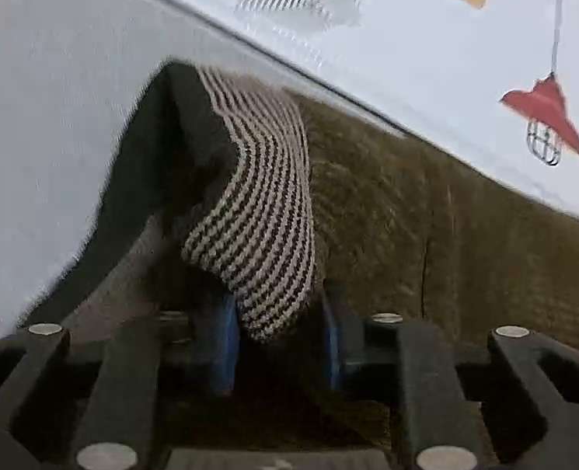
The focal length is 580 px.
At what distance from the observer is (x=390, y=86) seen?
0.321 m

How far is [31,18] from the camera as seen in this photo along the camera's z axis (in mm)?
251

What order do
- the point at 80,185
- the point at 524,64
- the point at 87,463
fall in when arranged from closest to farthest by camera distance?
the point at 87,463 → the point at 80,185 → the point at 524,64

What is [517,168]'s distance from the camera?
1.121 feet

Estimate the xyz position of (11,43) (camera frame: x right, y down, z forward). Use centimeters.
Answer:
(-13.5, -8.9, 24.5)

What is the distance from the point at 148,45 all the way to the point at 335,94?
103mm

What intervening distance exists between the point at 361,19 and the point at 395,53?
0.094 feet

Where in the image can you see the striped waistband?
(265, 207)

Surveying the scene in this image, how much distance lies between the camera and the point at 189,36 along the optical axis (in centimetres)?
28.2

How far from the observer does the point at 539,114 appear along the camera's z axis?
362mm

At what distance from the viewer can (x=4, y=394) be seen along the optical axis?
0.242 feet

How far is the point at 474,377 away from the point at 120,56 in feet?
0.764

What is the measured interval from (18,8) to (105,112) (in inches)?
2.90

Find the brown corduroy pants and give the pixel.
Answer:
[568, 276]

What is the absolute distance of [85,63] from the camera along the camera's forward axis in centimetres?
25.7

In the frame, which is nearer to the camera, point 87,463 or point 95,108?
point 87,463

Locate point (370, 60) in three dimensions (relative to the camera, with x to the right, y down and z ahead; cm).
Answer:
(4.7, -10.0, 32.1)

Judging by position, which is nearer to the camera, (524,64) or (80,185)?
(80,185)

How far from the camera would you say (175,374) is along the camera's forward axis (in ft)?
0.316
